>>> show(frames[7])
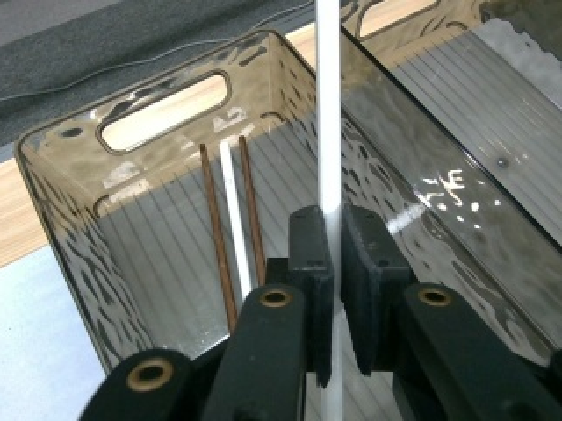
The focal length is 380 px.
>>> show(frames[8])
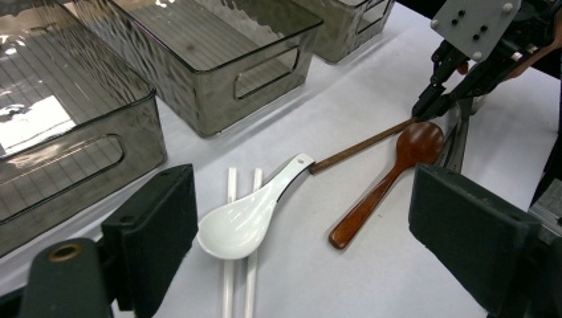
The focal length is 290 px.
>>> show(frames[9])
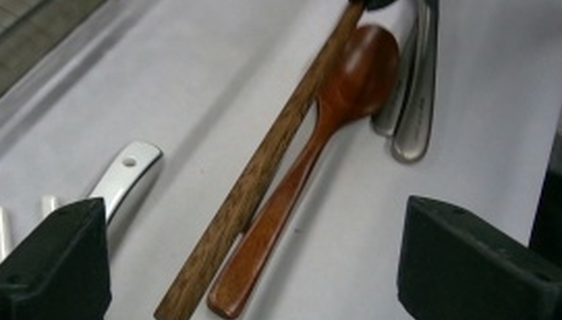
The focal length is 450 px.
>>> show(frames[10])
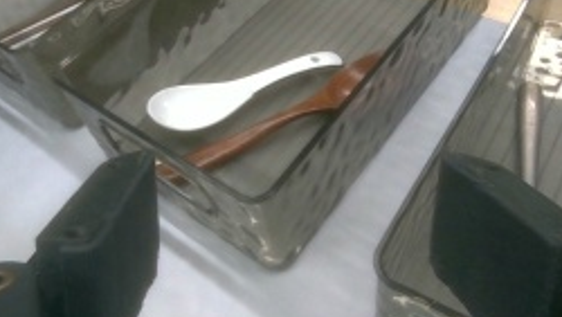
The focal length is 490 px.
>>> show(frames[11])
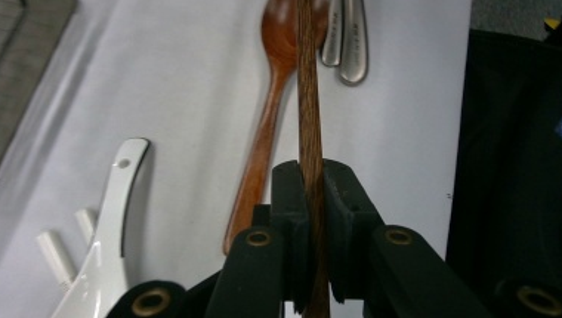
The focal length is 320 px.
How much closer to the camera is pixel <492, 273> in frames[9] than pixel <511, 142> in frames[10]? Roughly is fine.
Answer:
21 cm
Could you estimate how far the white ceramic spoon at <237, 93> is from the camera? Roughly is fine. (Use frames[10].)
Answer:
32 cm
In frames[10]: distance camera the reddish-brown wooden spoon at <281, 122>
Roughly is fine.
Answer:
31 cm
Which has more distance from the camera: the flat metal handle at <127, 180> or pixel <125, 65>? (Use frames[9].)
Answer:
pixel <125, 65>
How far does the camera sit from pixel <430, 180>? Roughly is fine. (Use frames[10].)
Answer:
21 cm
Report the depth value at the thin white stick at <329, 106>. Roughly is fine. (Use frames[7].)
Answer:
9 cm
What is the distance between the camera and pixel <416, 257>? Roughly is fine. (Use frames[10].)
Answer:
25 cm
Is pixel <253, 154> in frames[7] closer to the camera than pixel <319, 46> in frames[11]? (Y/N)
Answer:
N
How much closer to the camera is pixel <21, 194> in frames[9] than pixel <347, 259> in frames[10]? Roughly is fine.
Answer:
7 cm
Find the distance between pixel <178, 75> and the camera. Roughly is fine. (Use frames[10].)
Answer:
34 cm
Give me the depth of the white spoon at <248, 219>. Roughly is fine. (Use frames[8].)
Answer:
22 cm
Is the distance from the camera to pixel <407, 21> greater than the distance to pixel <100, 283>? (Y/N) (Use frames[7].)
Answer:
Y
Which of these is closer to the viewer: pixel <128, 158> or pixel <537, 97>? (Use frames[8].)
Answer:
pixel <128, 158>
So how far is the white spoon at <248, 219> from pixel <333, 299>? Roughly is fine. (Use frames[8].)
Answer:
8 cm
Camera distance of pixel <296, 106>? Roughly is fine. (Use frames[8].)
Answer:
32 cm
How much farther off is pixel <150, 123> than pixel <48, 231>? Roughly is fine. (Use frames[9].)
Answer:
14 cm
